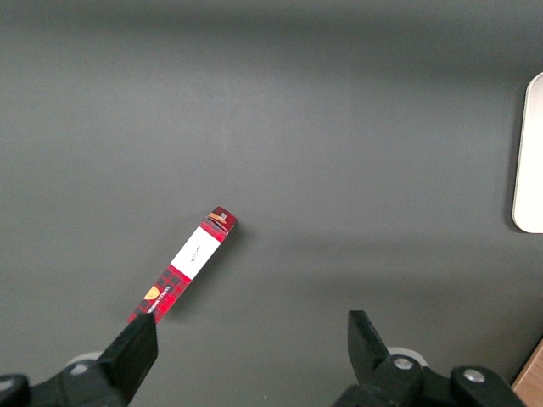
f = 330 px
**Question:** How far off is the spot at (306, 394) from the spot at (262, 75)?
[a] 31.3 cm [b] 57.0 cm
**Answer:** [b]

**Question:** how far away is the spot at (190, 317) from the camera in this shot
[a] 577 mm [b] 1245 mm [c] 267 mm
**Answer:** [a]

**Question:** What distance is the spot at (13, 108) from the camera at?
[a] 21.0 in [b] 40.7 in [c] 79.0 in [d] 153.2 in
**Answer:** [a]

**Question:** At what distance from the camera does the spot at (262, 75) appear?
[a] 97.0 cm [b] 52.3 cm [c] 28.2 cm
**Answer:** [b]

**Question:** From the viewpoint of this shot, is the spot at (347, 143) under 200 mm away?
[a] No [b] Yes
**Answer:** [a]

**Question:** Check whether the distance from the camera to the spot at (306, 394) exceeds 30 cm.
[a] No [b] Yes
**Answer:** [b]

